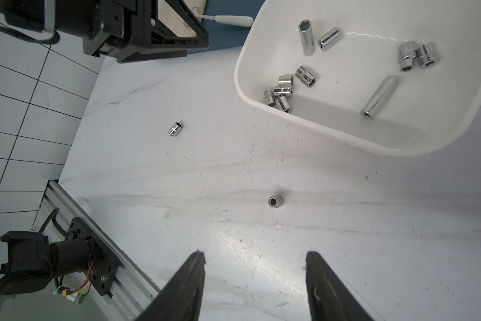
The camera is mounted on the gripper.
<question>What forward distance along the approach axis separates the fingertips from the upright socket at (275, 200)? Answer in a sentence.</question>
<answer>The approach depth from the fingertips to the upright socket at (275, 200) is about 0.133 m.</answer>
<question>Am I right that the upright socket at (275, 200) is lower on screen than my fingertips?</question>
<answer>No.</answer>
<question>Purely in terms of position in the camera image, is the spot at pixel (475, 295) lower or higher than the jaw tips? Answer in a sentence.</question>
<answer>In the camera image, the spot at pixel (475, 295) appears lower than the jaw tips.</answer>
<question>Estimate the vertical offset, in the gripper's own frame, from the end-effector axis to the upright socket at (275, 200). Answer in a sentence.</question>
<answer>For the arm to point straight at the upright socket at (275, 200), its up/down shift in the tool frame is 0.071 m down.</answer>
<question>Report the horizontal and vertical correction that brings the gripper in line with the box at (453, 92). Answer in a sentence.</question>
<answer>Centering the claw on the box at (453, 92) means moving it 0.218 m to the right and 0.057 m up.</answer>
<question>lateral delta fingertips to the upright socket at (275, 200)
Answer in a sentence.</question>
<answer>The lateral offset of the upright socket at (275, 200) from the gripper fingertips is 0.025 m to the right.</answer>
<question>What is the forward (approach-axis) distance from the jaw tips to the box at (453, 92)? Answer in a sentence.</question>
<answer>Only counting the approach direction, the box at (453, 92) is forward of the fingertip plane by 0.150 m.</answer>
